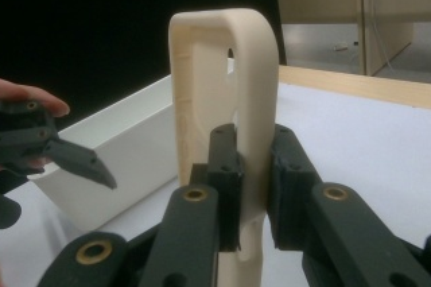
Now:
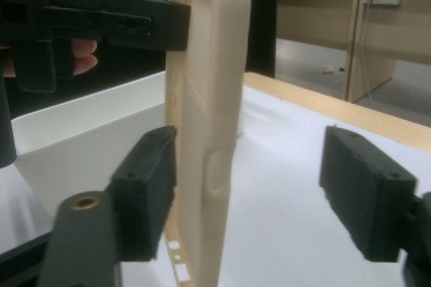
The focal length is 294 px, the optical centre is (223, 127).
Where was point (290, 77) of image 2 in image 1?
[303, 61]
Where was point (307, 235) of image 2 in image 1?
hidden
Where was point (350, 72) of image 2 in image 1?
[365, 44]
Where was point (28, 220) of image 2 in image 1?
[62, 237]
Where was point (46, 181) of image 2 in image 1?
[70, 198]
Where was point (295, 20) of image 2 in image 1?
[299, 2]
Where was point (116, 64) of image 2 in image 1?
[127, 77]
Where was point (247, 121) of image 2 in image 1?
hidden
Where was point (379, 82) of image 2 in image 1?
[397, 50]
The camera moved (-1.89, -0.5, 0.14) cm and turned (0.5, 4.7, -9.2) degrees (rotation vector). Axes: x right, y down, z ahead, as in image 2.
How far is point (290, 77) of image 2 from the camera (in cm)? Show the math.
In image 1: (303, 61)
Lens distortion: small
Without the rotation = (303, 61) rotated by (-0.5, -4.7, 9.2) degrees = (287, 76)
Disparity in x = 287 - 290 = -3 px, too small to triangulate
Depth ≈ 227.8 cm
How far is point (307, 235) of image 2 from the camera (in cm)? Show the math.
In image 1: hidden, so can't triangulate
Depth ≈ 27.6 cm
